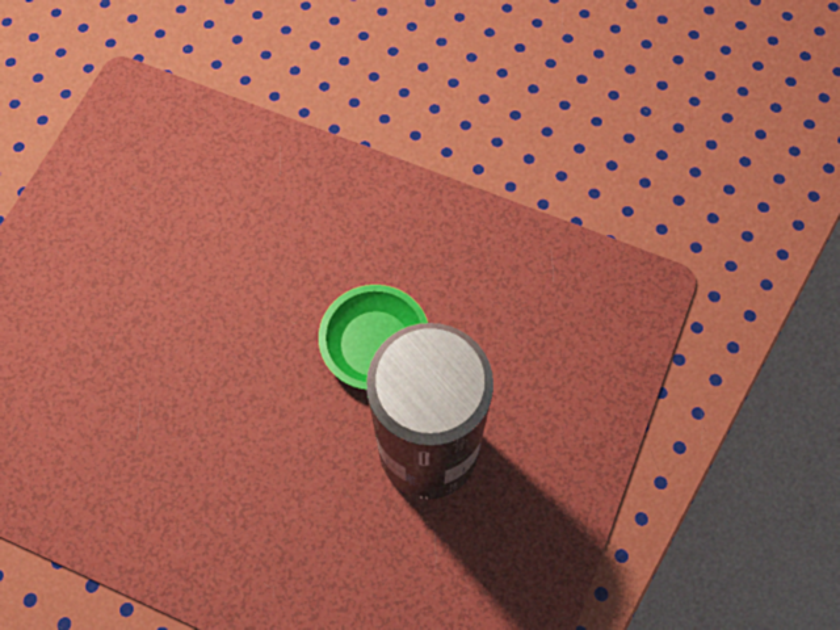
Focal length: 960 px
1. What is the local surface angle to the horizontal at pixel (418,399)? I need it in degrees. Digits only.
0
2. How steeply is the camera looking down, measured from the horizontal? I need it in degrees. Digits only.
69
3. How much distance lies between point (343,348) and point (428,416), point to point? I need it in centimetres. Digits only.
16
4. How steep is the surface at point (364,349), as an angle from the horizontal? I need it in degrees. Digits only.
0
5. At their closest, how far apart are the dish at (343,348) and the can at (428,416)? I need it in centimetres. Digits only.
1
